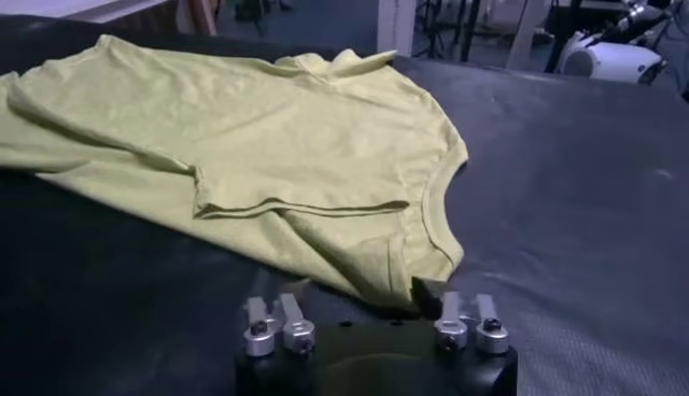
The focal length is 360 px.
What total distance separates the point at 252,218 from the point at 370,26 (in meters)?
3.50

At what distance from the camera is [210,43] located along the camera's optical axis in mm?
599

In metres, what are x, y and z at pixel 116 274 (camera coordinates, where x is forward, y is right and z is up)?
(0.248, -0.162, -0.050)

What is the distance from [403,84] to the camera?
1.517 feet

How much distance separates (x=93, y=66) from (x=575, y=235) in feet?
2.04

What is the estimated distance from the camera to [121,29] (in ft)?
2.15

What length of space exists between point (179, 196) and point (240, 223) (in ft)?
0.22

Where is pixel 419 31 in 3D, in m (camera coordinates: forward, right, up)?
(3.172, 0.657, 1.553)

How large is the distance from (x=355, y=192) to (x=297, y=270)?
0.09 meters

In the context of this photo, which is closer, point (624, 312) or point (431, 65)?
point (624, 312)

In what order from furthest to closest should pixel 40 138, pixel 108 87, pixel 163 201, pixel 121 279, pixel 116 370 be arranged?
pixel 108 87 → pixel 40 138 → pixel 163 201 → pixel 121 279 → pixel 116 370

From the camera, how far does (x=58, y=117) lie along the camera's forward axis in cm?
37.3

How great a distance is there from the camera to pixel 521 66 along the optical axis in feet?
4.35

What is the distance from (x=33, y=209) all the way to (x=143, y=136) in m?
0.12

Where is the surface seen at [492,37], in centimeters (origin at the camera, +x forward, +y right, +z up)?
(304.8, 126.7, 144.9)

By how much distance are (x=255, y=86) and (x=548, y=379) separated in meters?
0.43

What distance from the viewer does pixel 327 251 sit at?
0.27 metres

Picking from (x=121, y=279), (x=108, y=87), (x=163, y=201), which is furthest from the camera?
(x=108, y=87)

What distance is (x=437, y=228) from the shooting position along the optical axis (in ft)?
0.91

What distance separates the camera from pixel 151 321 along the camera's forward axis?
0.731 ft

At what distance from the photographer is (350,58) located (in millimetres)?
511

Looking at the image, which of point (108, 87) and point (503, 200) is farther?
point (108, 87)
